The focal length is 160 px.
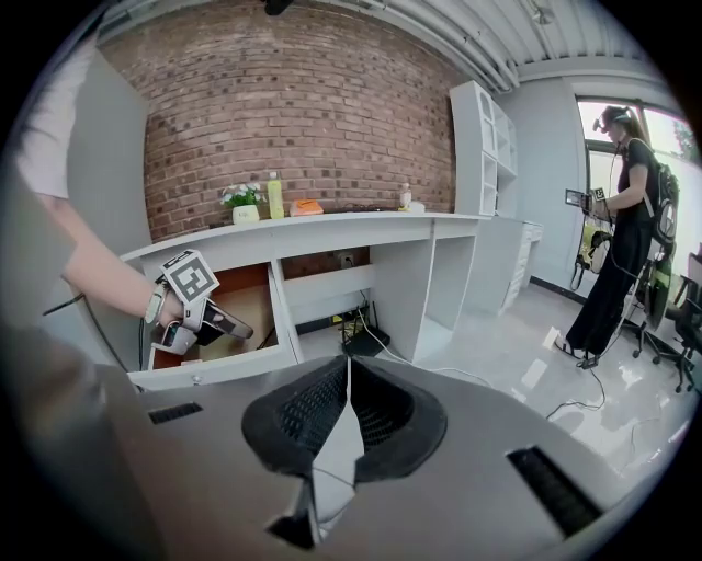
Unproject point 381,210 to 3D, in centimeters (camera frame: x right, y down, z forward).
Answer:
(16.5, -37.9, 90.4)

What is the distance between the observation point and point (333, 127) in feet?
2.477

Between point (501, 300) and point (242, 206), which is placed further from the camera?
point (501, 300)

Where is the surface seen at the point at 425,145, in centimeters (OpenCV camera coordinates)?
(56.0, -101.9, 102.0)

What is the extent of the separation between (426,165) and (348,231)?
116.3cm

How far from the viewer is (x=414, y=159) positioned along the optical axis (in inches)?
40.48

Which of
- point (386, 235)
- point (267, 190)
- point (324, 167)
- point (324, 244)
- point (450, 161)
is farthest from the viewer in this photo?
point (450, 161)

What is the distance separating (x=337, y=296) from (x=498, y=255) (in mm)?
1225

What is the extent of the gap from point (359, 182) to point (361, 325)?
0.907 m

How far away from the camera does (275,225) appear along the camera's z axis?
281mm

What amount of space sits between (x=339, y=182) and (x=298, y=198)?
10.07 inches

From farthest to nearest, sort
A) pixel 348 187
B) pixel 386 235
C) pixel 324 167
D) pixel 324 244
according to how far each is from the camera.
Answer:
pixel 348 187
pixel 324 167
pixel 386 235
pixel 324 244

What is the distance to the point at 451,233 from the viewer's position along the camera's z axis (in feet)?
1.880

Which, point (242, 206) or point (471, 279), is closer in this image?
point (242, 206)

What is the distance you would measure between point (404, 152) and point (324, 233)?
106.3cm

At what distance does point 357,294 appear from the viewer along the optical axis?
110.0cm

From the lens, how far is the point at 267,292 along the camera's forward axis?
0.458m

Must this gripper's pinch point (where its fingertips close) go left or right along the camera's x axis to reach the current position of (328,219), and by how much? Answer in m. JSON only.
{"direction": "left", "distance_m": 0.040}

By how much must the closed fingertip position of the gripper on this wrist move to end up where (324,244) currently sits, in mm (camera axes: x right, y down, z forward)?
(-62, -133, 296)

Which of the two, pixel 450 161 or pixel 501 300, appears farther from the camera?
pixel 450 161

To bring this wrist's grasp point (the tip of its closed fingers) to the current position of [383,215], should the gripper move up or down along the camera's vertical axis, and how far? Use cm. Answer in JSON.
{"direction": "up", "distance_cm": 20.0}

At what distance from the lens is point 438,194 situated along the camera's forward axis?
122.7 cm

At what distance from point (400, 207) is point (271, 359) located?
1116mm

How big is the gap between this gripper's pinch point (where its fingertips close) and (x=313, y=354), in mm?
901

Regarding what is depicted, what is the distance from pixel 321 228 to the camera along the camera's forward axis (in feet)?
1.248

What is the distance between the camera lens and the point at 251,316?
0.394 m

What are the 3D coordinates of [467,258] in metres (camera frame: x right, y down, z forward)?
(0.577, -0.097, 0.732)
